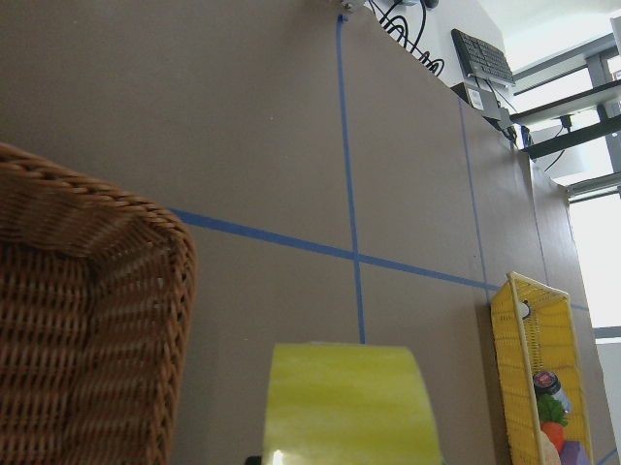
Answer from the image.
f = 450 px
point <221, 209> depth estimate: 0.411 meters.
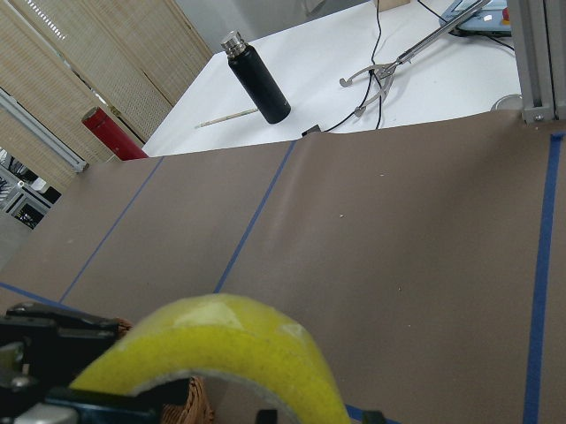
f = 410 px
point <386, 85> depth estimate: 0.875 meters.
